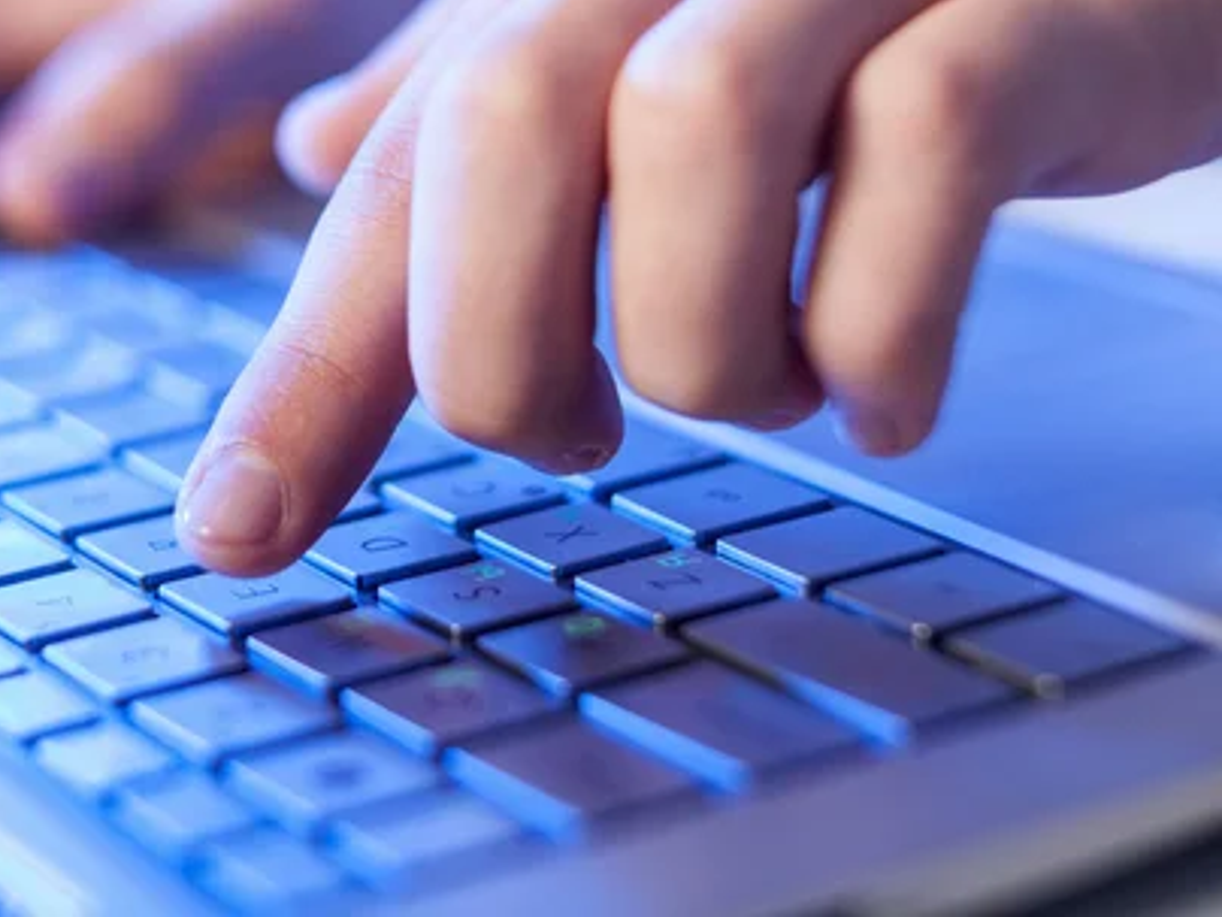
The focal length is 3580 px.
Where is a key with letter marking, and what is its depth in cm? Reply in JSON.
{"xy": [446, 703], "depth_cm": 33.9}
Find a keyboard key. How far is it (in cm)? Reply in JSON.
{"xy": [848, 667], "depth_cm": 33.9}
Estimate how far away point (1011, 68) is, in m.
0.358
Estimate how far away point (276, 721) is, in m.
0.338
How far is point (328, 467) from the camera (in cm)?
37.4
